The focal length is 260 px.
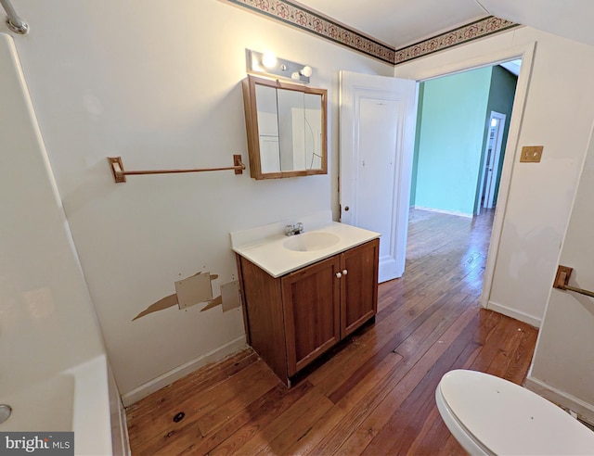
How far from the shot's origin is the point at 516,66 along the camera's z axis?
4688 mm

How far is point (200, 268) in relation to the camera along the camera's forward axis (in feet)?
5.27

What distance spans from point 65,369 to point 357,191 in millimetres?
2198

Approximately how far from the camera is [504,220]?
2.03 metres

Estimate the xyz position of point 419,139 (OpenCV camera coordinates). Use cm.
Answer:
(272, -198, 575)

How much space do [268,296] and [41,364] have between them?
106 cm

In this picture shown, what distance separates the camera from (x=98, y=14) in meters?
1.11

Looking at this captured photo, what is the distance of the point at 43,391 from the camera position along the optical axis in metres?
1.13

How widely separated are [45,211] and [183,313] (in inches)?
33.9

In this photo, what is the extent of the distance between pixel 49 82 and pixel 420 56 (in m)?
2.61

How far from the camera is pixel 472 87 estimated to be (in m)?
4.85

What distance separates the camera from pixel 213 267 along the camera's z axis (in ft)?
5.41

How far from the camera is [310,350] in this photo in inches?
63.2

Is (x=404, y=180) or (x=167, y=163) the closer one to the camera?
(x=167, y=163)

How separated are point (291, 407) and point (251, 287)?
0.70 m

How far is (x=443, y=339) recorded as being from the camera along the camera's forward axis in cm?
189

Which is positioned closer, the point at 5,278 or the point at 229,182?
the point at 5,278

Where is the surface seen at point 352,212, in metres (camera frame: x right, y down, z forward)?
(0.50, -0.14, 2.33)

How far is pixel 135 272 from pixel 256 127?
107cm

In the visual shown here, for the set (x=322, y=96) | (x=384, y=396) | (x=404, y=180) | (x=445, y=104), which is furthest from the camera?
(x=445, y=104)

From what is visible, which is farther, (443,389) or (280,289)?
(280,289)

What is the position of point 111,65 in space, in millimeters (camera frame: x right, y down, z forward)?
(-842, -740, 1171)

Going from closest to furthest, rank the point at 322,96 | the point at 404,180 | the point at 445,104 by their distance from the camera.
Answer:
the point at 322,96
the point at 404,180
the point at 445,104
